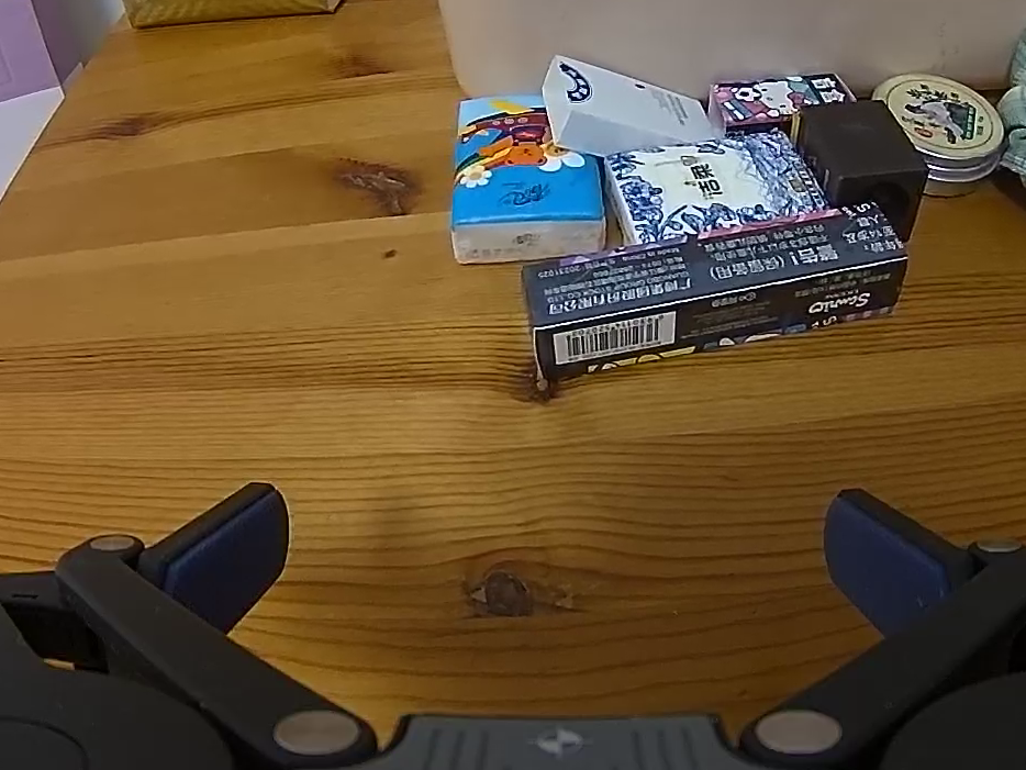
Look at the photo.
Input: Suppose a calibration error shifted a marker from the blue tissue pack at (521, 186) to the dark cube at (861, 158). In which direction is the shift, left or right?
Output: right
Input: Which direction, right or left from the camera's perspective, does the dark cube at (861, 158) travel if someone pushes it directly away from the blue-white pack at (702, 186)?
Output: right
